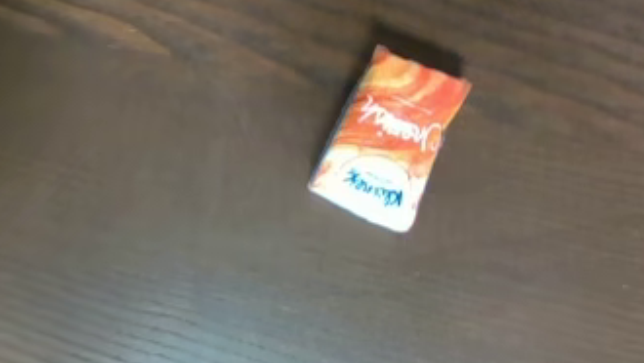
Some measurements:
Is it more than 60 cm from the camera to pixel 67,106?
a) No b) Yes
a) No
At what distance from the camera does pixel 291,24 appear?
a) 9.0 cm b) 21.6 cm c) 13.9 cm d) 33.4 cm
d) 33.4 cm
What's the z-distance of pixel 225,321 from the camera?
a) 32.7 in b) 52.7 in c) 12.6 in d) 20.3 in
c) 12.6 in
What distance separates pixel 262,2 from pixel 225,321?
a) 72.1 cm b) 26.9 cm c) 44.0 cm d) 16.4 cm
d) 16.4 cm
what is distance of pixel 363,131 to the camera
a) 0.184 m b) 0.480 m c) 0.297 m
c) 0.297 m
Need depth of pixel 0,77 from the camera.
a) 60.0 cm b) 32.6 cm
b) 32.6 cm
